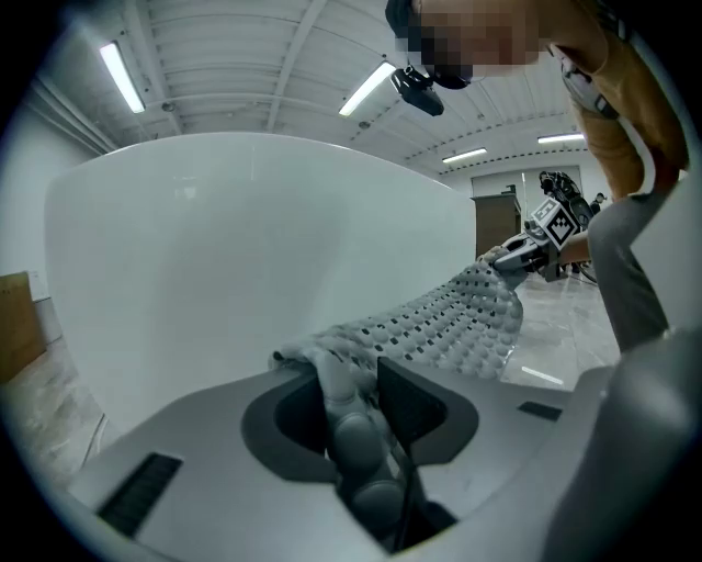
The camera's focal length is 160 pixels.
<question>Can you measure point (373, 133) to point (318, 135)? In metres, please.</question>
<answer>Approx. 1.04 metres</answer>
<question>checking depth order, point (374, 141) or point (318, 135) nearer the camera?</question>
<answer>Point (318, 135)</answer>
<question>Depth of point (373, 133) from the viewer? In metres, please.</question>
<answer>Approx. 2.56 metres</answer>
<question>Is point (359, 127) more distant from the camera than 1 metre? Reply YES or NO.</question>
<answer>YES</answer>
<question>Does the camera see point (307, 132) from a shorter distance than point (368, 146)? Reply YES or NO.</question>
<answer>YES</answer>
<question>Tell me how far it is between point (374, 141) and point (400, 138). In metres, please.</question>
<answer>Approx. 0.56 metres</answer>
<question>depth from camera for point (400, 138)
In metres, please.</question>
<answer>Approx. 2.77 metres</answer>
